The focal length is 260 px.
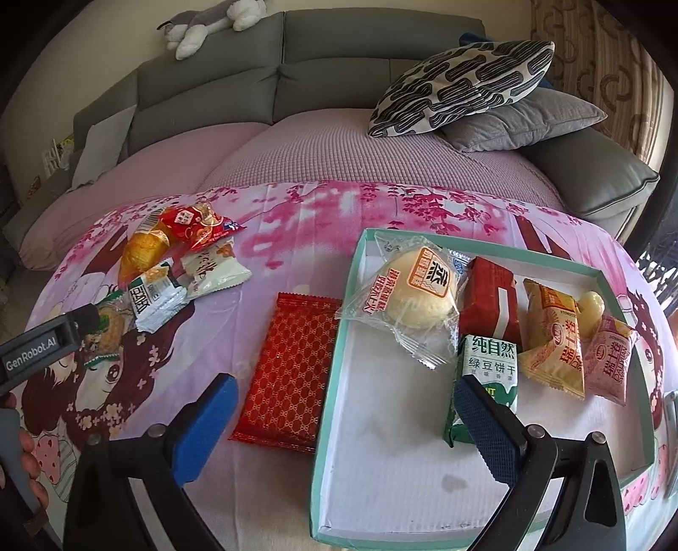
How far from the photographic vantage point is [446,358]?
0.504ft

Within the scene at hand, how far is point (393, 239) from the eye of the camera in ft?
0.657

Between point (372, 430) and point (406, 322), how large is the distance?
0.231 feet

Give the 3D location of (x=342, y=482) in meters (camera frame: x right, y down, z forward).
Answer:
(-0.001, 0.108, 0.126)

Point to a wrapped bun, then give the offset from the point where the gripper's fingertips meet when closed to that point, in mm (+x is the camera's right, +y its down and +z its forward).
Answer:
[417,292], offset (43, -40, 24)

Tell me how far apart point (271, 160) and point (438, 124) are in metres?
0.318

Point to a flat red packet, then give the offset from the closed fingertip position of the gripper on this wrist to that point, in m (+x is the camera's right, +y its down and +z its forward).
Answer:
[290, 368], offset (-0.036, 0.009, 0.037)

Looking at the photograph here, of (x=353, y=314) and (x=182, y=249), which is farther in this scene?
(x=182, y=249)

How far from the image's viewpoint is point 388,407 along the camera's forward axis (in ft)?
0.509

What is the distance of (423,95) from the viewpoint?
0.359 metres

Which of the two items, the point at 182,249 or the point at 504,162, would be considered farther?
the point at 504,162

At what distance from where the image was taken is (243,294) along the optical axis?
0.219 meters

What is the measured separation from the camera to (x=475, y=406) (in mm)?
85

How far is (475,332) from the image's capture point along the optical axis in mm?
174

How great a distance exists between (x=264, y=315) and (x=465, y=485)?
7.63 inches

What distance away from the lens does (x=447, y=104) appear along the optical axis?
0.344m

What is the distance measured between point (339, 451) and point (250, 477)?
61 millimetres

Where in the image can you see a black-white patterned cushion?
(464, 84)

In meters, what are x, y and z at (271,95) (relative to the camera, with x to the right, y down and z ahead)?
(-0.260, -0.735, 0.702)

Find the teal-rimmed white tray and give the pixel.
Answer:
(339, 394)

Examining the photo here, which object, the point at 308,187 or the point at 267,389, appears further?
the point at 308,187
